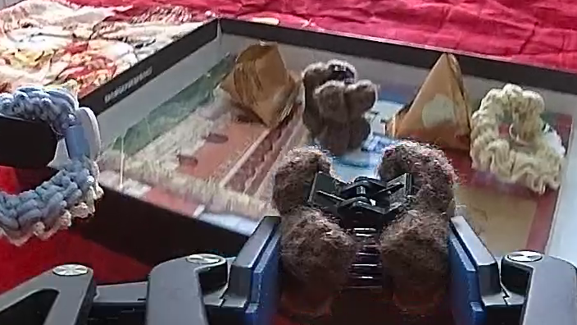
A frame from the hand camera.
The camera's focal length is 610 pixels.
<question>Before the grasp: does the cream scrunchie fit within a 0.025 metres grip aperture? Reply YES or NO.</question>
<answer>NO.</answer>
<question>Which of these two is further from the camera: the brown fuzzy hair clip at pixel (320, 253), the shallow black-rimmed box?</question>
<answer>The shallow black-rimmed box.</answer>
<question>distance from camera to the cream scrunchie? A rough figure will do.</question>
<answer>0.32 metres.</answer>
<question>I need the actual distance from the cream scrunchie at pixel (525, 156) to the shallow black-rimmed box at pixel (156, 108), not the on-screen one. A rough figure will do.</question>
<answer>0.24 metres.</answer>
